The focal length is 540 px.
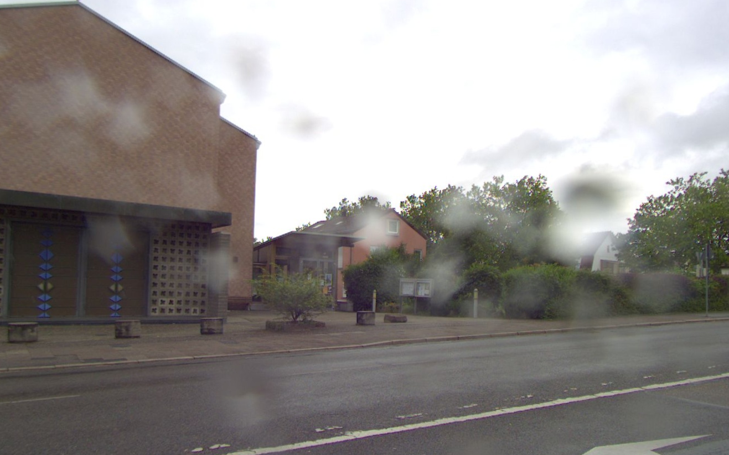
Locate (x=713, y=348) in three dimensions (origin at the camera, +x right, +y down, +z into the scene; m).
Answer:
(7.23, 2.44, 11.59)

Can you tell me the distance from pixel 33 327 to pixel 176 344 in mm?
5786

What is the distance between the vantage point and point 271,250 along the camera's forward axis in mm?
29050

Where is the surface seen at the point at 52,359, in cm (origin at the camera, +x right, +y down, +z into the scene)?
(-573, 231, 954)

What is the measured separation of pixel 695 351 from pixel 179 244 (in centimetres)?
1627

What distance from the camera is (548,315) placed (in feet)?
70.1

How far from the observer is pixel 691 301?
2836 cm

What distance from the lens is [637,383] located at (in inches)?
293

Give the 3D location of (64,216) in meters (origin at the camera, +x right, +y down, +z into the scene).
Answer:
(-10.04, -0.35, 17.78)

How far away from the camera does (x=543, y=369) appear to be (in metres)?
8.64

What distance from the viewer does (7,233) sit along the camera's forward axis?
16851 mm

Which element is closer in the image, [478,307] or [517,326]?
[517,326]

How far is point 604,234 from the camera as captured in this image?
7313cm

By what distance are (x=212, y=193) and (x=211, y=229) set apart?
1.57 metres

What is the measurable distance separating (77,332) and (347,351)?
24.5ft

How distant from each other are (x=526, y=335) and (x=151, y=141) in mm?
17122

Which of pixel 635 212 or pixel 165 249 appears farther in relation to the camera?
pixel 635 212

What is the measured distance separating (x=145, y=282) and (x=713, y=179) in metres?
51.0

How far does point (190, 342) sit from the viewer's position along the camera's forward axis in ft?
39.5

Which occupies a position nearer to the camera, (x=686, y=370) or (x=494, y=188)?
(x=686, y=370)

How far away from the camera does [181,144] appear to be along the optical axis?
24031 mm

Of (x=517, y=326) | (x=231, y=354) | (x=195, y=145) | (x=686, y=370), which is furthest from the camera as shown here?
(x=195, y=145)

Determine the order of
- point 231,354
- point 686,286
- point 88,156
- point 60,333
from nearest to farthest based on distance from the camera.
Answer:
point 231,354 < point 60,333 < point 88,156 < point 686,286
